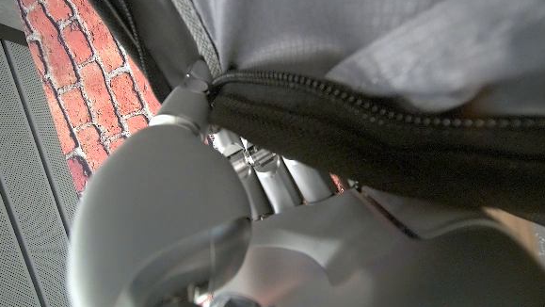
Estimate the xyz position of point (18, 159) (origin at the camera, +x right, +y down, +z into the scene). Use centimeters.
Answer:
(-124.0, 2.7, 96.8)

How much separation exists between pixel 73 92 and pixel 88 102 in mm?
45

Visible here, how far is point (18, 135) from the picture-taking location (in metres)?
0.985

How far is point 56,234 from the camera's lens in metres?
1.057

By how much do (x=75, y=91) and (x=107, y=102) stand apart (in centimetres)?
8.9

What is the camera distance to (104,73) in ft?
1.674

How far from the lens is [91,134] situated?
524 millimetres

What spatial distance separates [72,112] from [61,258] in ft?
3.275

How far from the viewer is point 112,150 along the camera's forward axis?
528 mm

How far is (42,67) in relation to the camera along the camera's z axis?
1.692 ft

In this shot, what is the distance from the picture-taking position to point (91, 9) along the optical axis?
48.1 centimetres

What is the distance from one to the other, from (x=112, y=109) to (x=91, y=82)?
0.081 metres

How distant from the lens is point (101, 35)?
0.495 meters

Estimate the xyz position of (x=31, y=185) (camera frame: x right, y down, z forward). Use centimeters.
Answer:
(-120.7, 15.0, 99.6)

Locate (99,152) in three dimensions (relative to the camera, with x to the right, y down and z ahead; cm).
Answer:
(-45.4, -0.3, 52.9)

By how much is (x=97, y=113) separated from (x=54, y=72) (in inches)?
5.80

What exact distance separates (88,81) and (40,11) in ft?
0.611

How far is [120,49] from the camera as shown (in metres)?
0.500
